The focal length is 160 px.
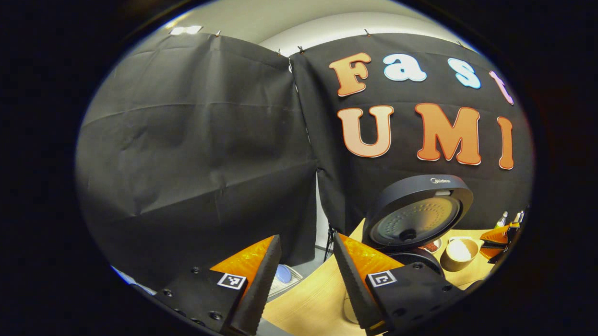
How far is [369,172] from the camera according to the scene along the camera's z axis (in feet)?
2.66

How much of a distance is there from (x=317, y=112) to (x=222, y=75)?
66.8 cm

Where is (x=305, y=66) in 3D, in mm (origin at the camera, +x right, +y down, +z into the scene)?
(46, -921, 976)

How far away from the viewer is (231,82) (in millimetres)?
599

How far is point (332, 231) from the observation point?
1134mm

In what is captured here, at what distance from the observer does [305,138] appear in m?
1.03

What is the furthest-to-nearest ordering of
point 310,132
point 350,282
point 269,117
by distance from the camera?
point 310,132, point 269,117, point 350,282

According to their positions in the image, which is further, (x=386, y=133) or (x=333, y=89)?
(x=333, y=89)

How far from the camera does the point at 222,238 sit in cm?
54.4

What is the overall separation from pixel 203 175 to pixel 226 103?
0.38m

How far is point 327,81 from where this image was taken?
88.0 cm

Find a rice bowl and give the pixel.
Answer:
[460, 254]

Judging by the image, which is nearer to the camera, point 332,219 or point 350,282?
point 350,282

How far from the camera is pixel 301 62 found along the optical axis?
3.198 ft

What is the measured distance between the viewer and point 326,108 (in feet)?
3.15

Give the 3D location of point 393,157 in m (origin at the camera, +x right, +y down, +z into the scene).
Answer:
(0.479, -0.064, 0.675)

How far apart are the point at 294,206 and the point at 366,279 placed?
89.5cm
